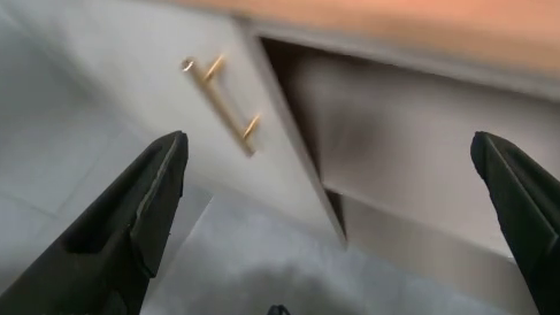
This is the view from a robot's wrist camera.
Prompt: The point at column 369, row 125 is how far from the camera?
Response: About 0.578 meters

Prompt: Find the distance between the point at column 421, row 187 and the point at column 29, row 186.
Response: About 0.580 meters

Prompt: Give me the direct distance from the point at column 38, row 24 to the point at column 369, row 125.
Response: About 0.460 meters

